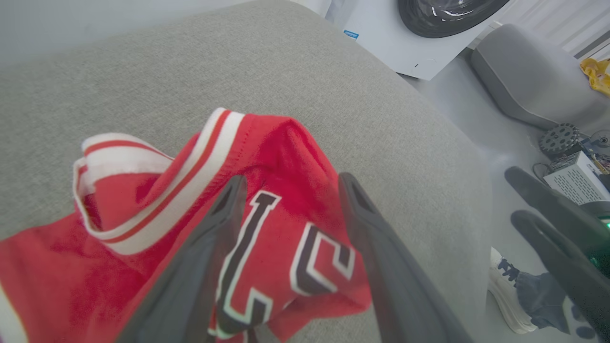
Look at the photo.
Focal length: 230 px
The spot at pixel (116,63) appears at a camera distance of 8.4 in.
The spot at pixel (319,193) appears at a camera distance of 4.5 in.
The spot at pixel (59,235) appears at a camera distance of 4.8 in.
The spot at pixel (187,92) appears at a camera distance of 8.6 in.
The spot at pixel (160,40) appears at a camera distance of 9.8 in.
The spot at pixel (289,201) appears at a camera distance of 4.5 in.
